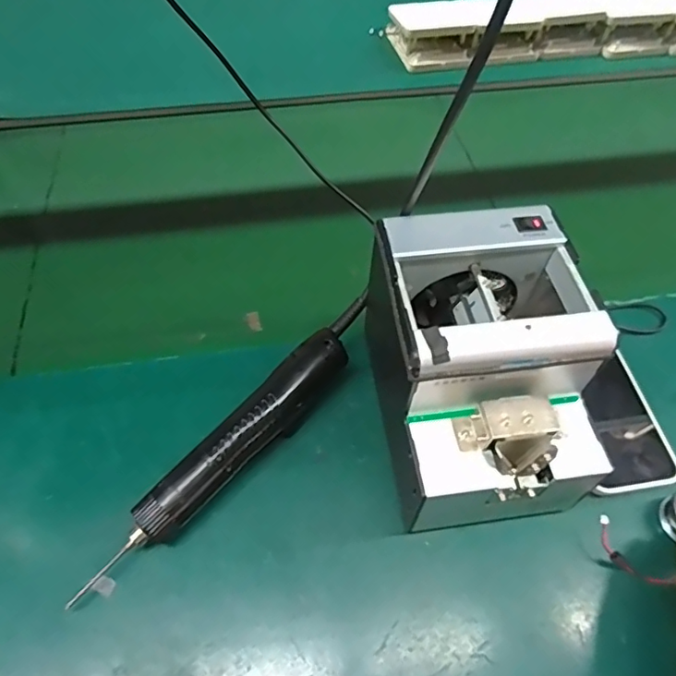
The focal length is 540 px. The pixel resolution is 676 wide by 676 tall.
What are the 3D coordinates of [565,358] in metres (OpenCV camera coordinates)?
(0.138, 0.013, 0.326)

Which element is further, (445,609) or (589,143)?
(589,143)

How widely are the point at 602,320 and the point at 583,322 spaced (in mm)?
13

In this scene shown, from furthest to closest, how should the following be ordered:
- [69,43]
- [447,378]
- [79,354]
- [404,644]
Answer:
[69,43] > [79,354] > [404,644] > [447,378]

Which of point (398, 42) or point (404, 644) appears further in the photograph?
point (398, 42)

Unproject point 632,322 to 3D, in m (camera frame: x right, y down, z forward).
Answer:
(0.277, -0.014, 0.507)

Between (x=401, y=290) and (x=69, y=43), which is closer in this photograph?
(x=401, y=290)

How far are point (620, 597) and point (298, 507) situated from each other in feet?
0.764

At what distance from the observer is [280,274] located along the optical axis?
1.836 ft

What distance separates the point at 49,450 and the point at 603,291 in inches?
20.25

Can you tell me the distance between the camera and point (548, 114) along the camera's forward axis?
824 millimetres

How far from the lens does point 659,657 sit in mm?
347

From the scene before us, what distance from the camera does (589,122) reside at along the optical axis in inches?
32.47

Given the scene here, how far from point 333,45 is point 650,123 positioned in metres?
0.566

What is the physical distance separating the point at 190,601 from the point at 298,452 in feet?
0.423

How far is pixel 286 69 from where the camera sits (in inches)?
40.25

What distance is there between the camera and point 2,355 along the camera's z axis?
0.486 metres

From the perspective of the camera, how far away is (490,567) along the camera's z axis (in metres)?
0.386

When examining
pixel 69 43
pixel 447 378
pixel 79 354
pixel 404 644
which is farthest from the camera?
pixel 69 43

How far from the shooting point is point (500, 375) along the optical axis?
332 millimetres

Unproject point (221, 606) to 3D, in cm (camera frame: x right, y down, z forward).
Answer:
(-8.1, 18.5, 37.2)

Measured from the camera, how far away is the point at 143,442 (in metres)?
0.438

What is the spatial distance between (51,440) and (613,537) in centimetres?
43.3
